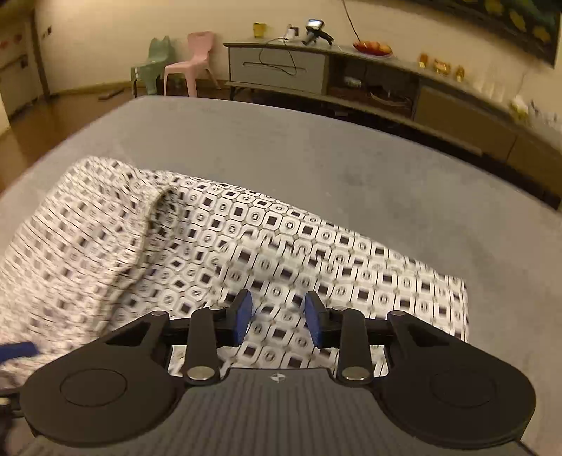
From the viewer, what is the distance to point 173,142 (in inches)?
13.14

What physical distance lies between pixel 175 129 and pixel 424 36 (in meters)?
1.718

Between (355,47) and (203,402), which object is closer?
(203,402)

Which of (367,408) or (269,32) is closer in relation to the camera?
(367,408)

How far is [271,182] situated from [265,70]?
1542mm

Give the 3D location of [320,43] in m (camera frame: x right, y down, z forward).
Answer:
(0.245, -1.223, 1.315)

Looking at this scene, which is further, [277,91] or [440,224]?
[277,91]

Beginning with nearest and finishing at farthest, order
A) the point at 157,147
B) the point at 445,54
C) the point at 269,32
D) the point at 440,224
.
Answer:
the point at 440,224, the point at 157,147, the point at 445,54, the point at 269,32

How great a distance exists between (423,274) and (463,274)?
50 millimetres

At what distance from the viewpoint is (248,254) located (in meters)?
0.193

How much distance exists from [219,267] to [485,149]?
162.8 centimetres

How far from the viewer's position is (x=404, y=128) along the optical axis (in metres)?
1.411

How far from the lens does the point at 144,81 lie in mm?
1911

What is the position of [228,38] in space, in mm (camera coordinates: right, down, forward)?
(-436, -1646, 1677)

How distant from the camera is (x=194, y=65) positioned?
169.7 centimetres

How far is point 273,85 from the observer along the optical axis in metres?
1.488

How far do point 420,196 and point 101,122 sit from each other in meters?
0.589

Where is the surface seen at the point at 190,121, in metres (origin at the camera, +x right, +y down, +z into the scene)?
(-0.149, -0.190, 0.382)

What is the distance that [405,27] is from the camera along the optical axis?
3.698ft

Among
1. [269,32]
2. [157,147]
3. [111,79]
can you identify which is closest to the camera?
[157,147]

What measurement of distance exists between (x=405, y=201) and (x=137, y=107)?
53.7 cm

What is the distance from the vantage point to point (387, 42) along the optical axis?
1261mm

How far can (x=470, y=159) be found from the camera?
1.261m
